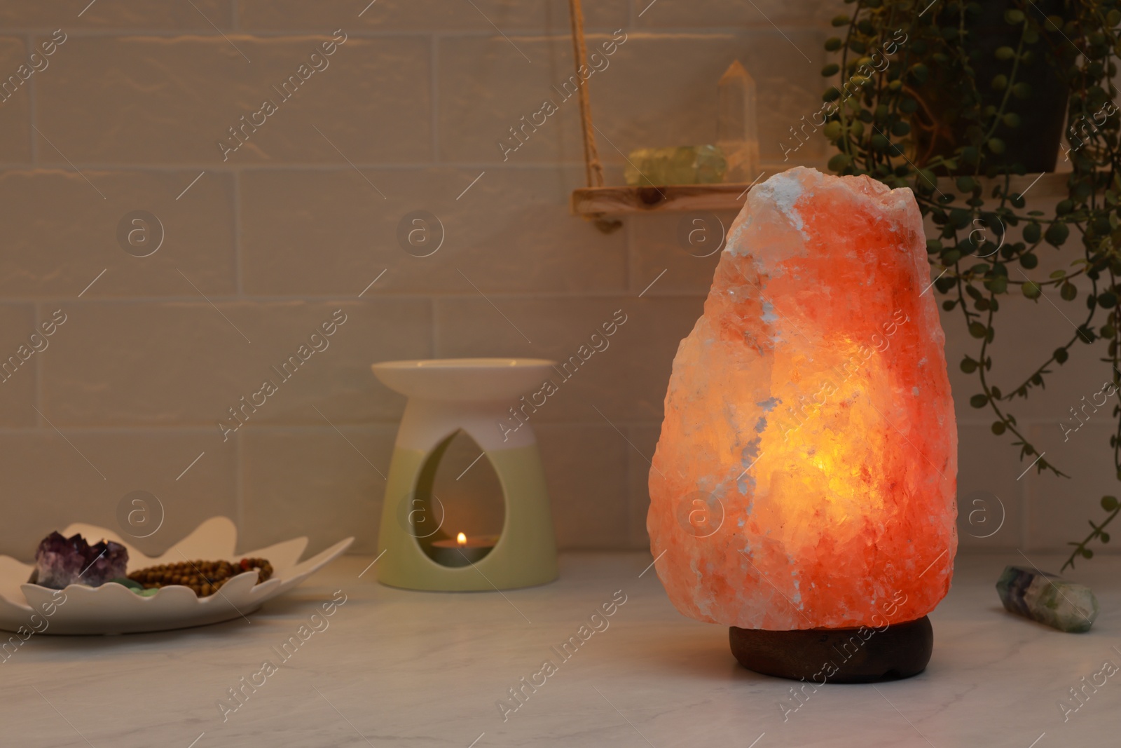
| measured distance the wooden lamp base near x=836, y=652 to the mala bead strand near x=200, y=574 | 35.5cm |
| the himalayan salt lamp width (real) | 13.3cm |
| the purple amethyst cluster length | 4.9cm |
| length estimate for the wooden lamp base | 9.1cm |
| camera depth of the mala bead strand | 85.8cm |
| the himalayan salt lamp longest dimension | 22.8cm |
